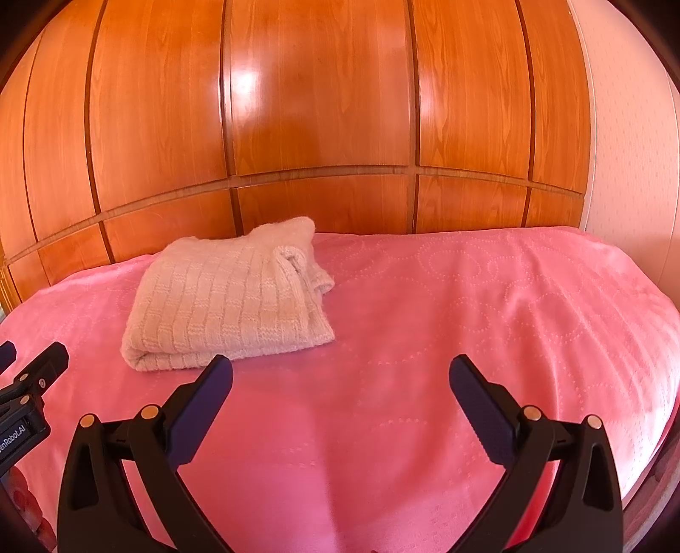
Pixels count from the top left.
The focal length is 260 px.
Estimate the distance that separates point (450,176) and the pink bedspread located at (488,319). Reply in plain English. Close to 405 millimeters.
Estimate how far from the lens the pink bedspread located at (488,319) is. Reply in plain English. The pink bedspread located at (488,319) sits about 277 millimeters away.
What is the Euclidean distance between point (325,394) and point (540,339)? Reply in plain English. That's roughly 246 millimeters.
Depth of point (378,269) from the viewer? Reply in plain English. I'd say 388 millimeters.
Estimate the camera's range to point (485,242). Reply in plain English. Maybe 482 millimeters.
